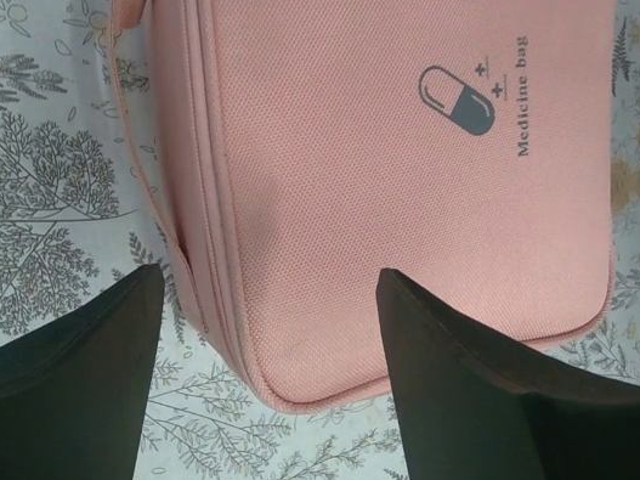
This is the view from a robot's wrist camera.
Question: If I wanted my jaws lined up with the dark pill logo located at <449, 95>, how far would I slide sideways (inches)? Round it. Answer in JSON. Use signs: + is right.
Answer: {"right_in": 3}

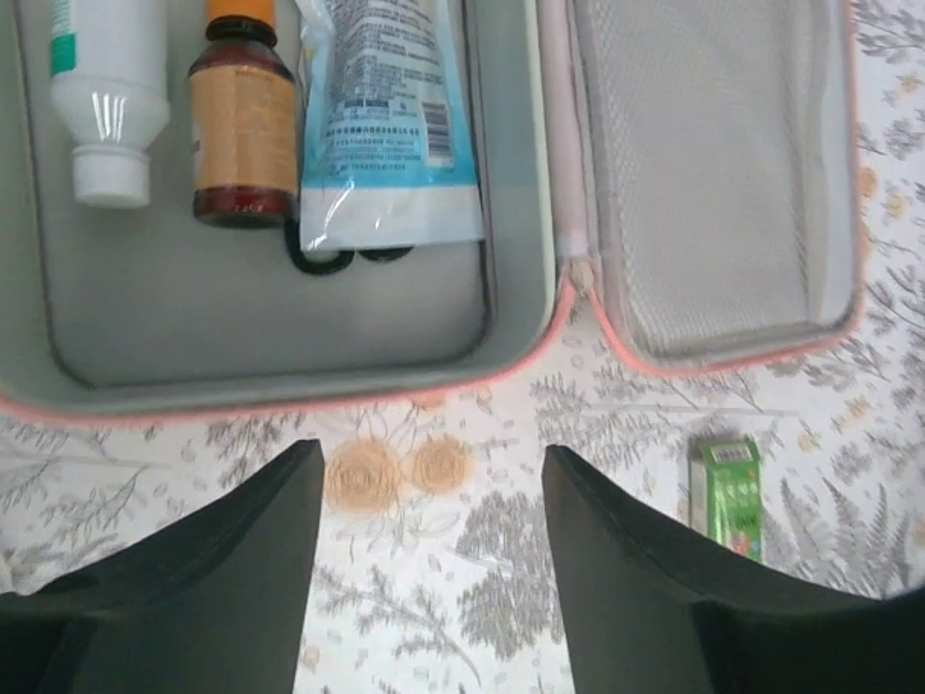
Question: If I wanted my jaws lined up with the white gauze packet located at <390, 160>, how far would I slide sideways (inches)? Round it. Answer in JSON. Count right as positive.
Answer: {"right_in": -1}

